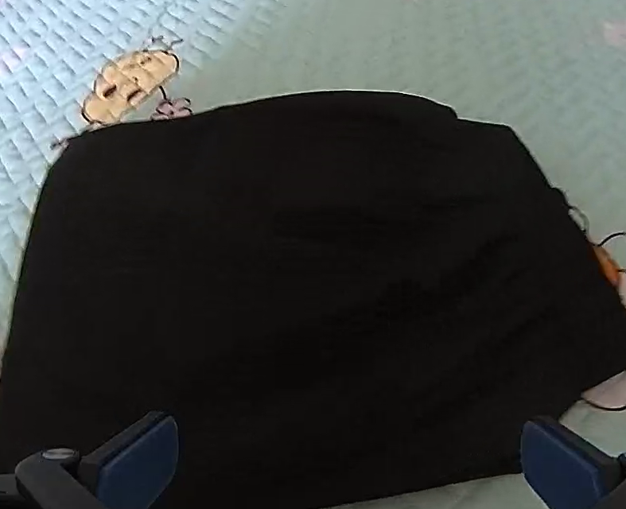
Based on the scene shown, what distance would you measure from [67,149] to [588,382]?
1.085ft

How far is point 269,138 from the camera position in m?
0.321

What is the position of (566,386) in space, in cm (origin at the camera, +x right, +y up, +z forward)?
(11.3, -5.9, 24.5)

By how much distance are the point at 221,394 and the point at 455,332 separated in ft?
0.348

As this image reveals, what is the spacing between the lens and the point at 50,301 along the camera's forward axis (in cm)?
29.0

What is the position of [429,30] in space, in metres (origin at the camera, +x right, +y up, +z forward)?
(0.095, 0.187, 0.464)

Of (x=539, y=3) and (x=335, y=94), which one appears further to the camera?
(x=539, y=3)

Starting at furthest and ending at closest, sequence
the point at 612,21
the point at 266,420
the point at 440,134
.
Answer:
the point at 612,21
the point at 440,134
the point at 266,420

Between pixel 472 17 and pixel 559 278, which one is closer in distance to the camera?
pixel 559 278

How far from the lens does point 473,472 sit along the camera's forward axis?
0.239m

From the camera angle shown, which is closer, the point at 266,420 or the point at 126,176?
the point at 266,420

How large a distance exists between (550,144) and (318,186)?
17.2 centimetres

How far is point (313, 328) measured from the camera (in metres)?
0.263

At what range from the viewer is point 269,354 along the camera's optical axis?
0.260 m

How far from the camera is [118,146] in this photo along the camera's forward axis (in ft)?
1.125

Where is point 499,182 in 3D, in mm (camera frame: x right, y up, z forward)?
(94, 37, 289)

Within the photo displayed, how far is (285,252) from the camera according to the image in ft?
0.929

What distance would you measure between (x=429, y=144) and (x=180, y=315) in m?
0.153

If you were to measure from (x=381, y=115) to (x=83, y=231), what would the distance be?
0.173 m

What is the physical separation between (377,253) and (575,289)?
9.4 centimetres

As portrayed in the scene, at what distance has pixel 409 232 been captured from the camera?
27.9cm

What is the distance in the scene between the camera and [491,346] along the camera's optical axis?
25.0 centimetres

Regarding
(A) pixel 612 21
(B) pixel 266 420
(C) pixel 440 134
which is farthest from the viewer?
(A) pixel 612 21
